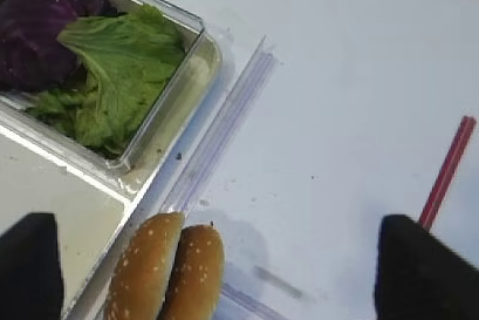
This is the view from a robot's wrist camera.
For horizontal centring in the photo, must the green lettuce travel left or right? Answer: right
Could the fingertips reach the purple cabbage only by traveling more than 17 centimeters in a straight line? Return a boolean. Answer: true
